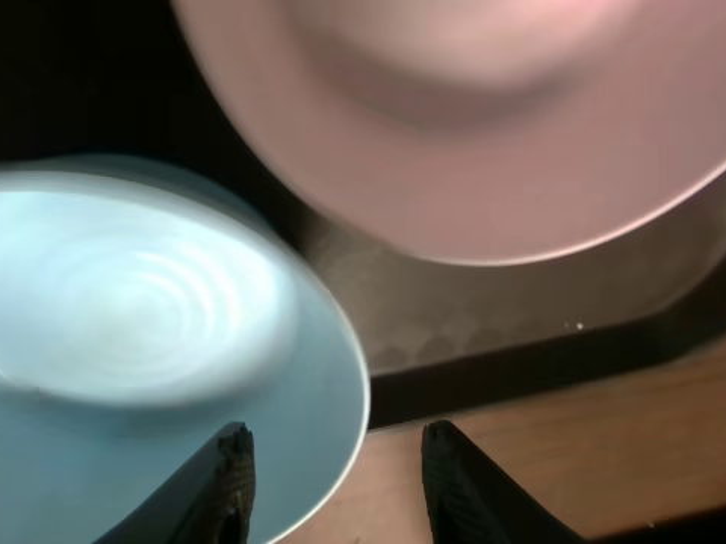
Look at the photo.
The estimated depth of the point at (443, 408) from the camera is 18 cm.
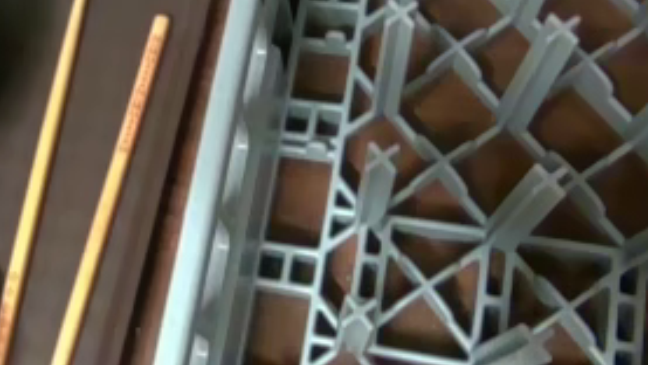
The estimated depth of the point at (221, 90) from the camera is 26 cm.
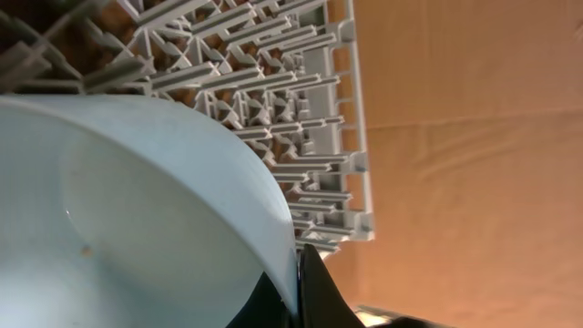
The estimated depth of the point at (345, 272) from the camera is 64 cm.
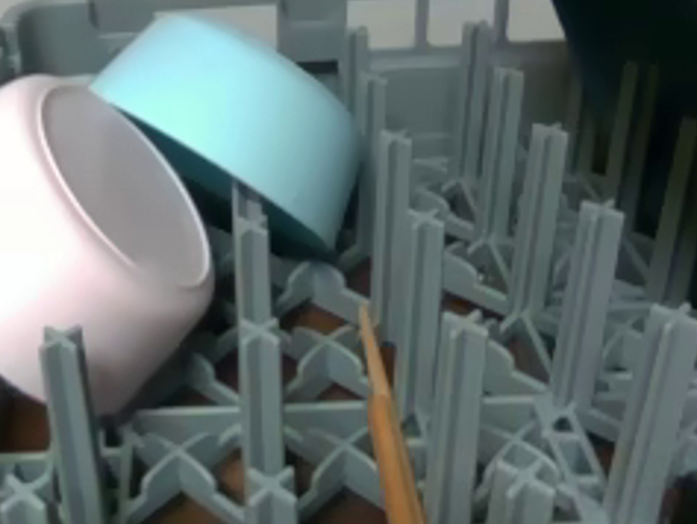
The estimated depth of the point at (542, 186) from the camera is 37 cm.
